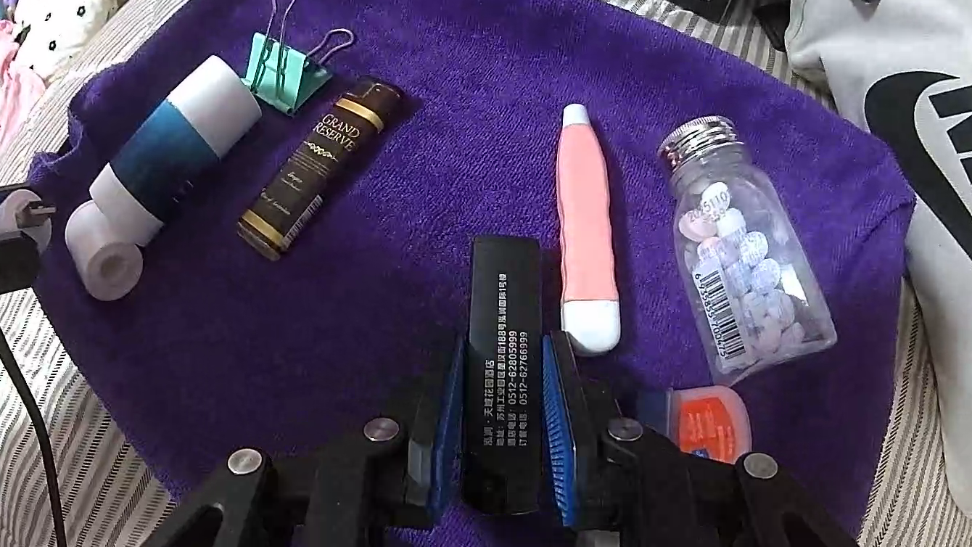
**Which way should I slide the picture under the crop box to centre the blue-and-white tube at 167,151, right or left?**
right

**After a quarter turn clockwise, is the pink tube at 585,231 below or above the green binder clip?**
below

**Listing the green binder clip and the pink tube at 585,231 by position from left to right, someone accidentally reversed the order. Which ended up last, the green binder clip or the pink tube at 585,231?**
the green binder clip

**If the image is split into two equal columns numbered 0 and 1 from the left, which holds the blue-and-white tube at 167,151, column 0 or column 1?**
column 0

